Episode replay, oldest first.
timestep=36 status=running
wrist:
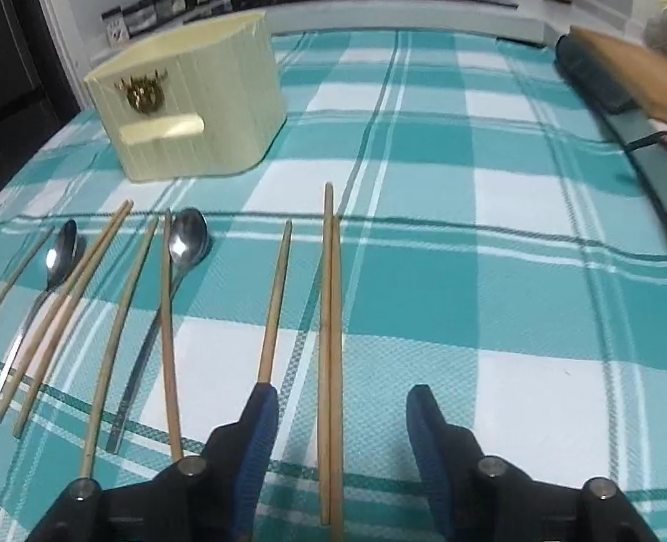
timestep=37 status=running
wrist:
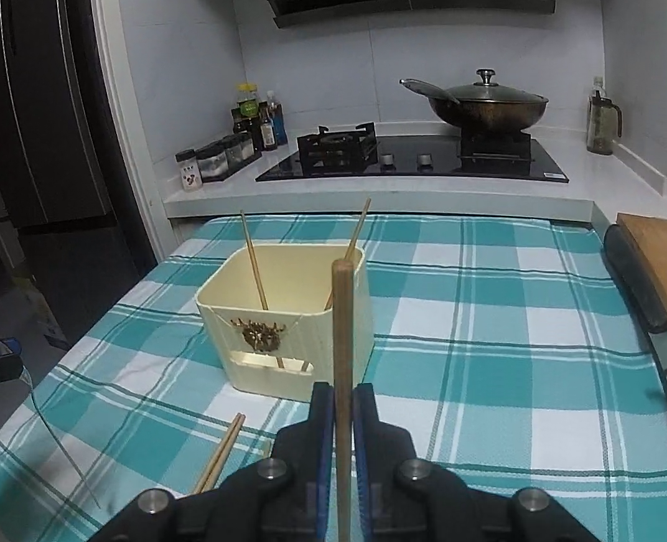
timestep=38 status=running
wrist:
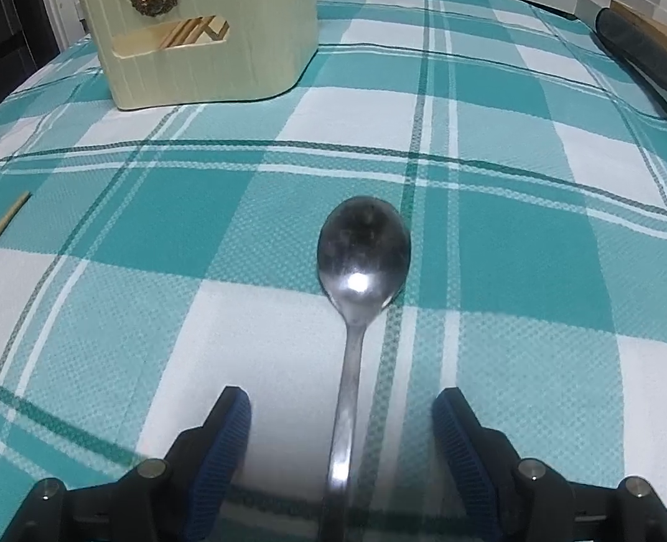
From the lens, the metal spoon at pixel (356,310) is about 13.6 cm away.
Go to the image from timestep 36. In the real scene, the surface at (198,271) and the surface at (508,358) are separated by 20.6 cm, point to point.
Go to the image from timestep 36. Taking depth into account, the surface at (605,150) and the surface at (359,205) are 27.9 cm apart.
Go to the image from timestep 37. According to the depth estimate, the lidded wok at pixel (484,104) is 75.3 cm from the camera.
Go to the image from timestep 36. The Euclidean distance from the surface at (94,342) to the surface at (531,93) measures 52.7 cm.
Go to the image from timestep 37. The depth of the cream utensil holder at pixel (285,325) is 33.9 cm.
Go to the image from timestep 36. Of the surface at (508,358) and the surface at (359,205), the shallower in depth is the surface at (508,358).
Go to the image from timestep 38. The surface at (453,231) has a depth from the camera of 16.5 cm.
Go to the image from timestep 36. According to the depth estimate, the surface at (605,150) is 31.3 cm from the camera.
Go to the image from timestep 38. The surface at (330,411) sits 12.0 cm from the camera.
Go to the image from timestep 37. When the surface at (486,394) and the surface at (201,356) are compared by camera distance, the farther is the surface at (201,356).
